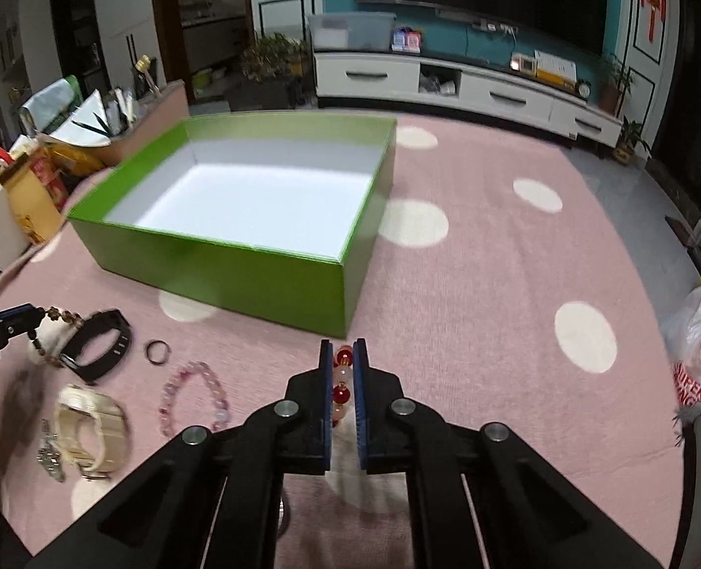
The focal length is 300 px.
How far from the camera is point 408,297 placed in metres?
0.222

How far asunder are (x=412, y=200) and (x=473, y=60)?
1.772 m

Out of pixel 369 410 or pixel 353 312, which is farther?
pixel 353 312

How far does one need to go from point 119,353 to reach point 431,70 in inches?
74.67

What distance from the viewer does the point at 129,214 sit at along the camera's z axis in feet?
0.885

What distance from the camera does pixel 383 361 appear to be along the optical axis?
0.625ft

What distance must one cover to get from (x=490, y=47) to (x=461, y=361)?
6.874ft

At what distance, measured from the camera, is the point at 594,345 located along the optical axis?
0.609ft

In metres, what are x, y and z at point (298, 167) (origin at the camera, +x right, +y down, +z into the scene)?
(-0.060, -0.137, 0.334)

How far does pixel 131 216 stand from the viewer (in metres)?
0.273

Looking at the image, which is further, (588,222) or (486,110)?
(486,110)

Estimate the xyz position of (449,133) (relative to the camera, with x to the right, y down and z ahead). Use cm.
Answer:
(15.6, -23.3, 41.3)

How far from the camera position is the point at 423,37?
1.396m

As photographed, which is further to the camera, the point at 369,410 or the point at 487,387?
the point at 487,387

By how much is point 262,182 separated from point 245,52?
181.8 centimetres

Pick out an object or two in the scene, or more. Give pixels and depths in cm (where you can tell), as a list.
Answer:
- black watch (98,346): 18.7 cm
- cream watch (93,432)
- green box (250,267): 16.1 cm
- white TV cabinet (448,85): 143.5 cm
- small dark ring (157,349)
- red-and-white bead bracelet (342,385)

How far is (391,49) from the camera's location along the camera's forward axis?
1325 millimetres

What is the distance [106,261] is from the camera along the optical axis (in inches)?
8.71
